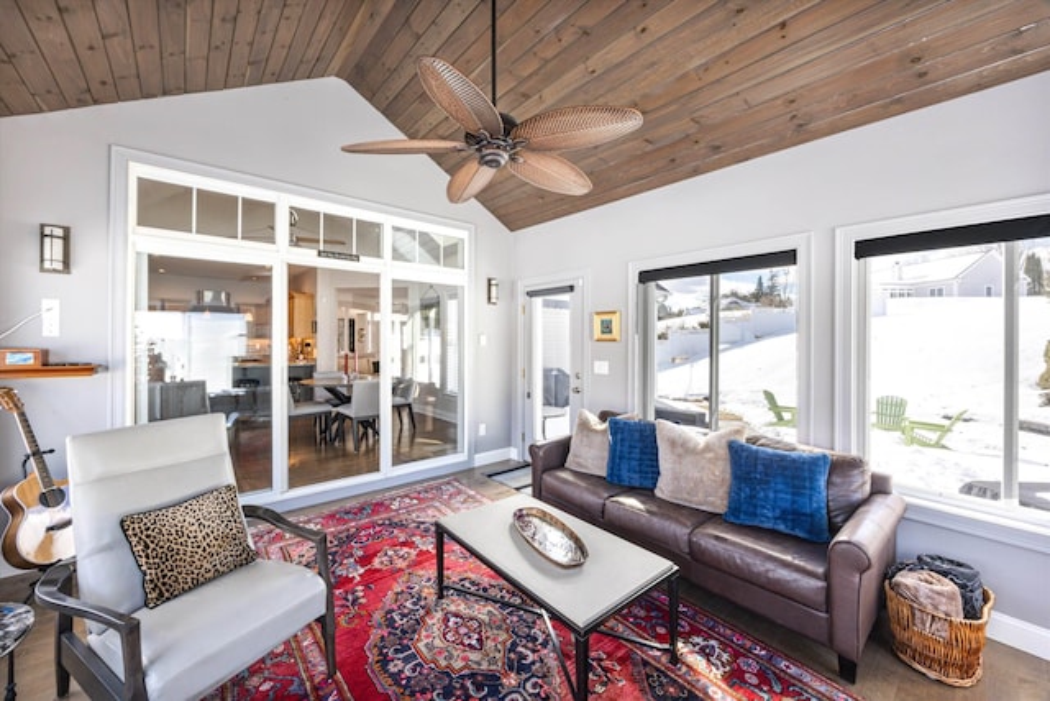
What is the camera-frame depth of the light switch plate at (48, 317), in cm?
273.4
